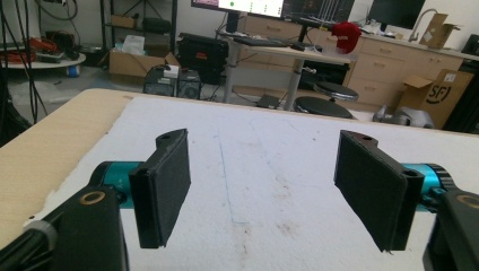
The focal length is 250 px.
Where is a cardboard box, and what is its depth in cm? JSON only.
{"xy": [437, 32], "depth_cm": 257.7}
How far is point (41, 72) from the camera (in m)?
2.19
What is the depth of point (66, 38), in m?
2.39
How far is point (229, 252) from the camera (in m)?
0.18
